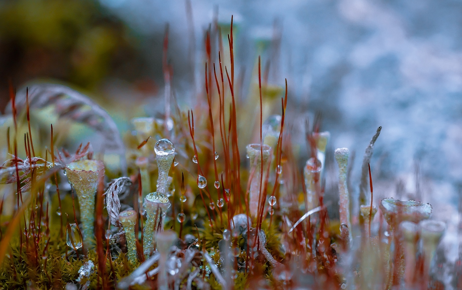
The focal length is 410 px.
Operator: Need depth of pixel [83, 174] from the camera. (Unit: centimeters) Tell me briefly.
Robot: 6.0 cm.
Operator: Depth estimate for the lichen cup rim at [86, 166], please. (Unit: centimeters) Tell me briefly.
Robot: The camera is 6.1 cm from the lichen cup rim at [86, 166].
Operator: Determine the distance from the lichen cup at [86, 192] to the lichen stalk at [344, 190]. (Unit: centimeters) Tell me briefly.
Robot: Approximately 4.0 cm.
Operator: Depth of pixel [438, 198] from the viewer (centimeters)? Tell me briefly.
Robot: The camera is 9.1 cm from pixel [438, 198].
